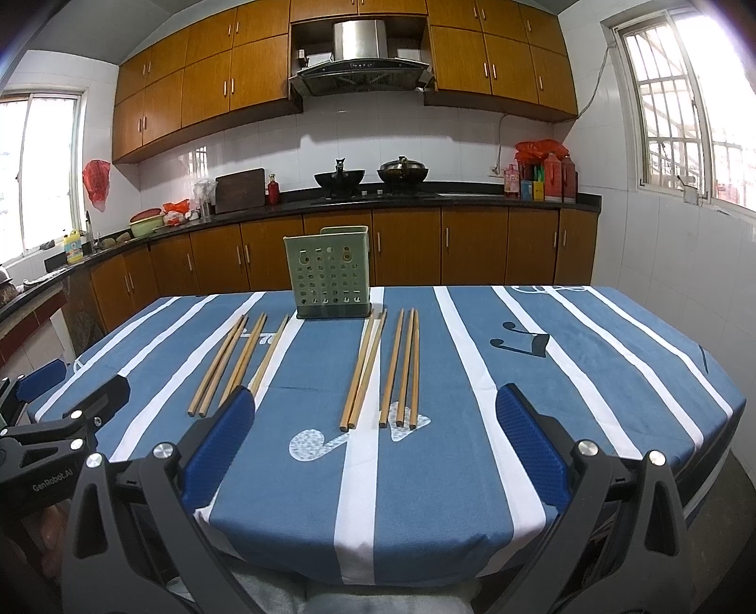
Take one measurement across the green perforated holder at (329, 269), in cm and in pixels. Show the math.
Real span ≈ 13.2 cm
Opposite edges: (290, 274), (368, 271)
Apparent span = √((368 − 290)² + (274 − 271)²) = 78 px
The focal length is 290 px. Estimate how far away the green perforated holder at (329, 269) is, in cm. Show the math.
Distance from the camera = focal length × real span / apparent span = 290 × 13.2 / 78 = 49.1 cm
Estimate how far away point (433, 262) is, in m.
1.647
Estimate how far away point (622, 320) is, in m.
0.424
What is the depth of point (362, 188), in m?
1.992
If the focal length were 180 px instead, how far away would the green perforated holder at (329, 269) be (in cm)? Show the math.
Distance from the camera = focal length × real span / apparent span = 180 × 13.2 / 78 = 30.5 cm
